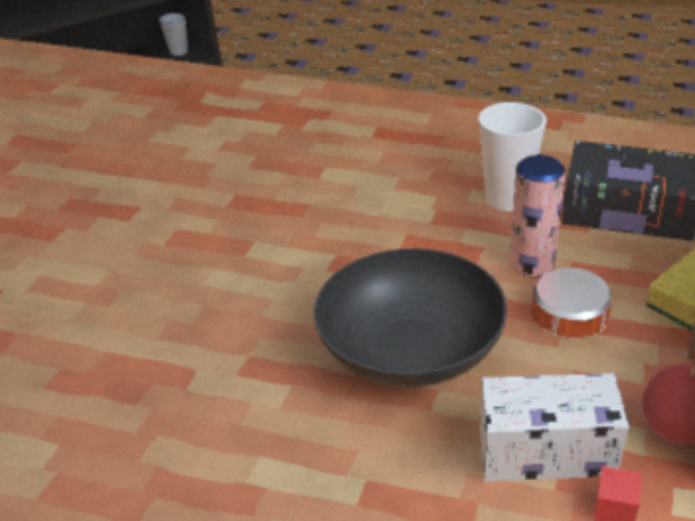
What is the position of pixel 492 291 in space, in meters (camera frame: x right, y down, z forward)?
(0.151, 0.031, 0.865)

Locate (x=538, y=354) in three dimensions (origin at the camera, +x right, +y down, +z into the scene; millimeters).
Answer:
(196, 96, 850)

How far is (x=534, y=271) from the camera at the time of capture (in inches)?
37.02

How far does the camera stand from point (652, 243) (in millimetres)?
985

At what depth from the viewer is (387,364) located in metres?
0.850

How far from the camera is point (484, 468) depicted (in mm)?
727

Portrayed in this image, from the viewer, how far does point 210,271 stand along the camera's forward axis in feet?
3.281

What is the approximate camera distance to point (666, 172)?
99.3 cm

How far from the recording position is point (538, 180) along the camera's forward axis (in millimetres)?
870

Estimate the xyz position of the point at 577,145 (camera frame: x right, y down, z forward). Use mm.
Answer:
(292, -147, 1055)

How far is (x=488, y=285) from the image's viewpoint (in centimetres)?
87.1

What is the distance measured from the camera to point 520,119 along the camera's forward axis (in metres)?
1.049
